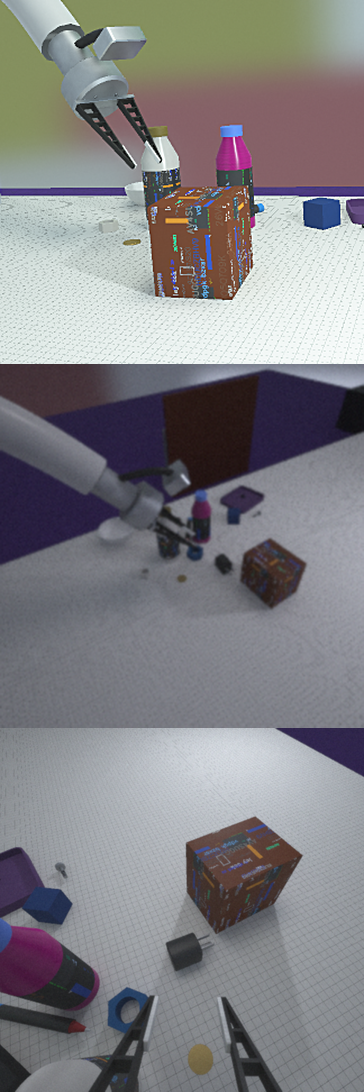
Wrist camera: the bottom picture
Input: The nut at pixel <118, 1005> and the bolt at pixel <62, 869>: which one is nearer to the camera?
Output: The nut.
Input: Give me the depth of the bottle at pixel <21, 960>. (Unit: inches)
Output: Roughly 5.7 inches.
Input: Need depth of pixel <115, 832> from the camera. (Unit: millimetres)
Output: Roughly 394 millimetres.
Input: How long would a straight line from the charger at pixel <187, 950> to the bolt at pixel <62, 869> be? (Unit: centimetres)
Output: Roughly 24.6 centimetres.
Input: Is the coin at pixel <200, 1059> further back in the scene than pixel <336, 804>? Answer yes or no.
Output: No.
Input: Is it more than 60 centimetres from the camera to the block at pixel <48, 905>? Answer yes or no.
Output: No.
